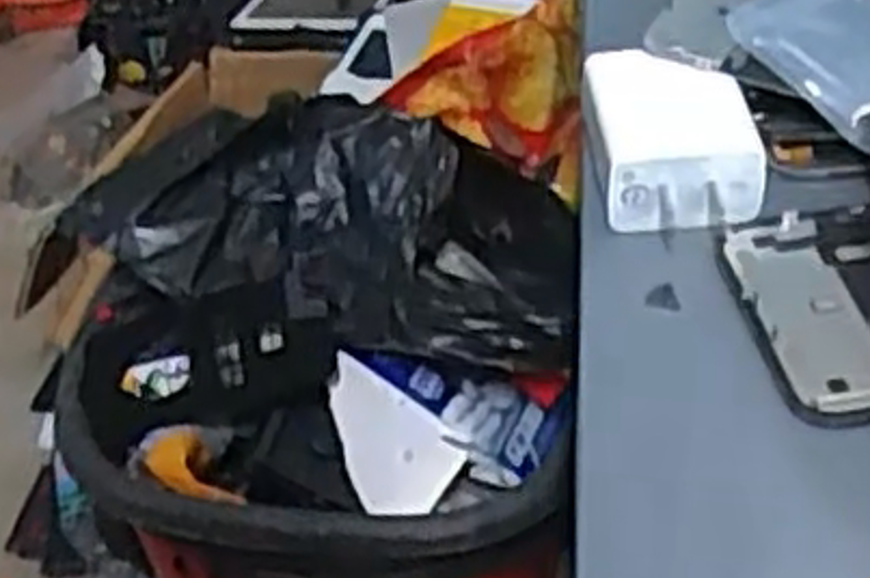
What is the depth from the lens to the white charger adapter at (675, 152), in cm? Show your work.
Opposite edges: (588, 141), (763, 142)
Actual span across the line of sight ≈ 4.7 cm
Span in pixels = √((763 - 588)² + (142 - 141)²) = 175 px
Focal length ≈ 1440 px
Depth = focal length × actual span / span in pixels = 1440 × 4.7 / 175 = 38.7 cm
